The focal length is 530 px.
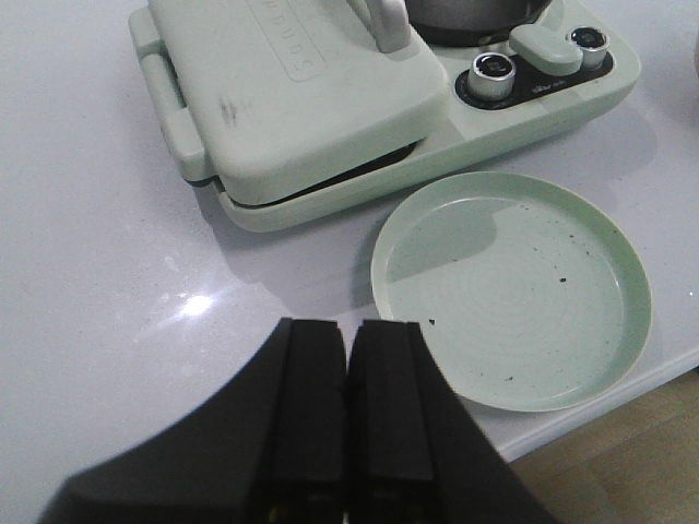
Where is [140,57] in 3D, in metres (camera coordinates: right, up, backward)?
(-0.163, 0.140, -0.418)

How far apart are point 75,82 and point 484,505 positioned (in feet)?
1.849

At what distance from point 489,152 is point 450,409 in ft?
1.152

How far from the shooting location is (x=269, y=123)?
34.0 cm

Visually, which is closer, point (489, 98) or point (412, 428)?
point (412, 428)

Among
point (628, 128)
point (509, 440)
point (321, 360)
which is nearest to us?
point (321, 360)

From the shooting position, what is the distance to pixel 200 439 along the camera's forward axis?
73 millimetres

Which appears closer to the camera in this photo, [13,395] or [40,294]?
[13,395]

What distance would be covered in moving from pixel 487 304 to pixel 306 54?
0.212 metres

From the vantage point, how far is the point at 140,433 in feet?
1.092

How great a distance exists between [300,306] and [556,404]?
17.6 centimetres

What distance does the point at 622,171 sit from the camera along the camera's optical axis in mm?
443

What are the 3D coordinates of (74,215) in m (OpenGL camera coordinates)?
(-0.219, 0.018, -0.429)

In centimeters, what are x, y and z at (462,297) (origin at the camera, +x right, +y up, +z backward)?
(7.8, -4.2, -37.5)

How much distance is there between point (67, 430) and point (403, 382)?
0.320 meters

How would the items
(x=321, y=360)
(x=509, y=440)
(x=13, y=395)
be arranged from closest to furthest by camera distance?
(x=321, y=360)
(x=509, y=440)
(x=13, y=395)

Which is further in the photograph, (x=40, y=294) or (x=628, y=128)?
(x=628, y=128)

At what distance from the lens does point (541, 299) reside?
372 millimetres

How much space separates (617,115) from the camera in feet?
1.577

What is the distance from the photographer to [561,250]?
39.4cm

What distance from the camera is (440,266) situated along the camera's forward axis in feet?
1.277

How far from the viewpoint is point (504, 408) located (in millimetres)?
321
